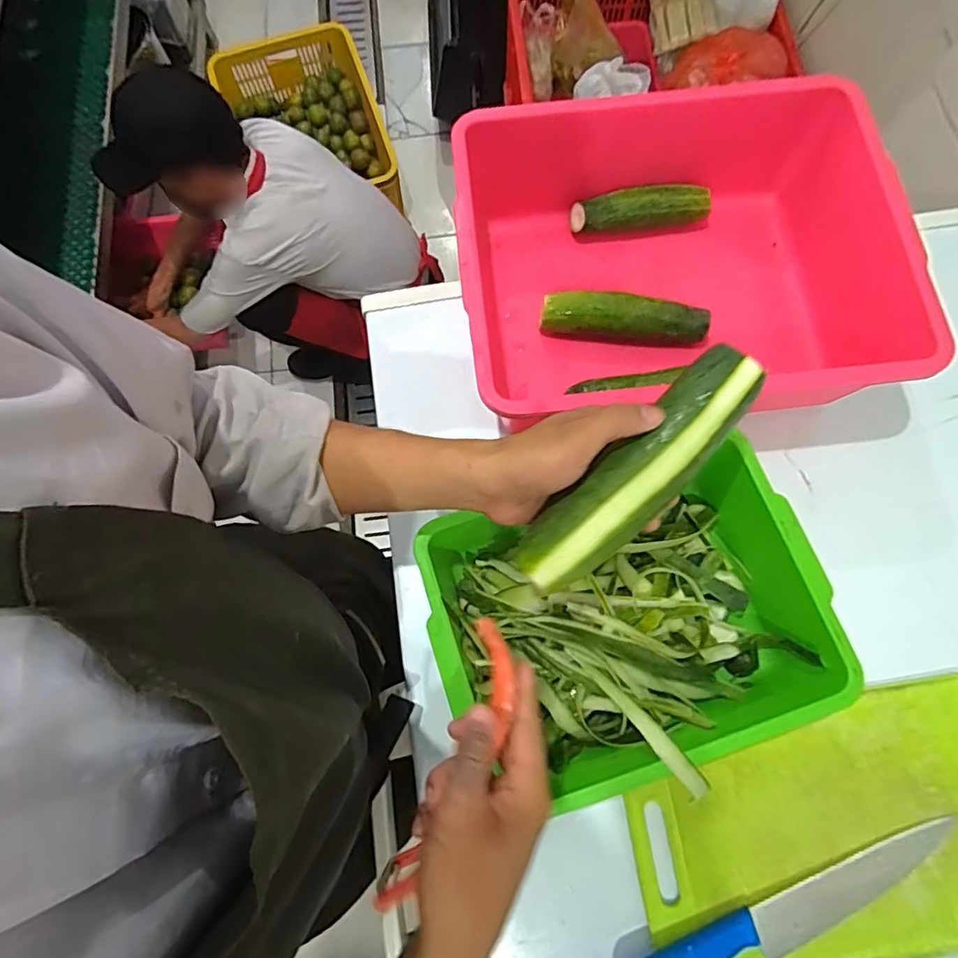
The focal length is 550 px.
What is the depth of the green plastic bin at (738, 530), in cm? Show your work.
Edge pixels: (441, 685), (813, 549)
Real size ≈ 34.1 cm
Apparent size = √((813 - 441)² + (685 - 549)²) = 396 px
Distance from the camera = focal length × real size / apparent size = 550 × 34.1 / 396 = 47.4 cm
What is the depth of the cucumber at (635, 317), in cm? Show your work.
Edge pixels: (541, 310), (709, 326)
Real size ≈ 17.8 cm
Apparent size = √((709 - 541)² + (326 - 310)²) = 169 px
Distance from the camera = focal length × real size / apparent size = 550 × 17.8 / 169 = 57.9 cm
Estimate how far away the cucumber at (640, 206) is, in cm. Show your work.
Edge pixels: (569, 214), (711, 203)
Real size ≈ 15.6 cm
Apparent size = √((711 - 569)² + (214 - 203)²) = 142 px
Distance from the camera = focal length × real size / apparent size = 550 × 15.6 / 142 = 60.4 cm
